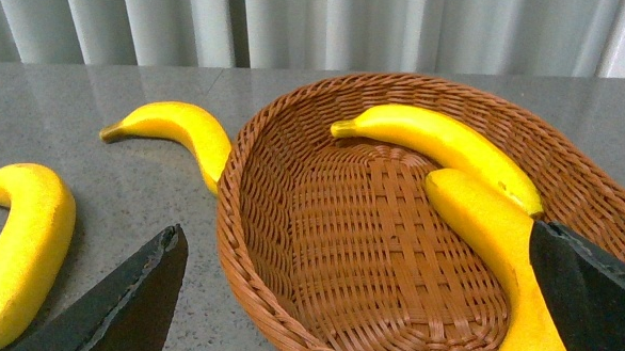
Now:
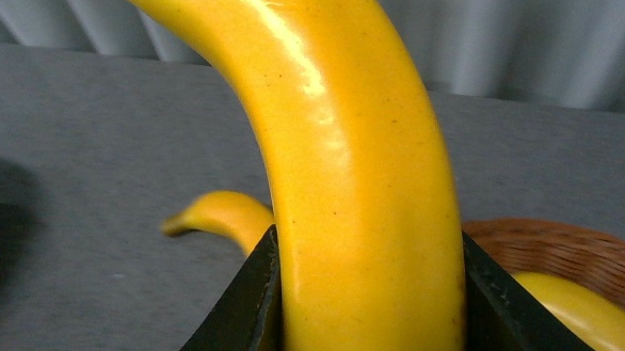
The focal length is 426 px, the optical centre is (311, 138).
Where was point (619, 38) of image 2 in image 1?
[416, 24]
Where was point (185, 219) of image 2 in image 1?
[121, 125]
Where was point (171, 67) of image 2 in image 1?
[95, 67]
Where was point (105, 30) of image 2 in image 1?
[33, 40]
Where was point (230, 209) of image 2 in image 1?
[163, 106]
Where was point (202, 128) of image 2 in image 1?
[127, 93]
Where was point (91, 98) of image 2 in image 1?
[18, 85]
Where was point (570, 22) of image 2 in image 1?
[388, 18]
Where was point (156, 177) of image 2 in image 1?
[89, 118]
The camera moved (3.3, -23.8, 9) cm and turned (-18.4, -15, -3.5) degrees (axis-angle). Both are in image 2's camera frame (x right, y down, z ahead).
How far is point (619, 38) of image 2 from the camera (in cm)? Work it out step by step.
Same point in image 1: (416, 24)
Lens distortion: small
With the camera's turn undone = (416, 24) rotated by (18.4, 15, 3.5) degrees = (591, -157)
Shift in y = -157 − 38 = -195 px
Pixels from centre = -157 − 138 = -295 px
Depth = (focal length × move down − pixels from centre × move ahead) / shift = (426 × (-23.8) − (-295) × 9) / (-195) = (-10138.8 − (-2655)) / (-195) = -7483.8 / (-195) = 38.4 cm
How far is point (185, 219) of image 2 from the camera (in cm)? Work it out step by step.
Same point in image 1: (121, 125)
Lens distortion: small
With the camera's turn undone = (121, 125) rotated by (18.4, 15, 3.5) degrees = (241, -21)
Shift in y = -21 − 219 = -240 px
Pixels from centre = -21 − 138 = -159 px
Depth = (focal length × move down − pixels from centre × move ahead) / shift = (426 × (-23.8) − (-159) × 9) / (-240) = (-10138.8 − (-1431)) / (-240) = -8707.8 / (-240) = 36.3 cm
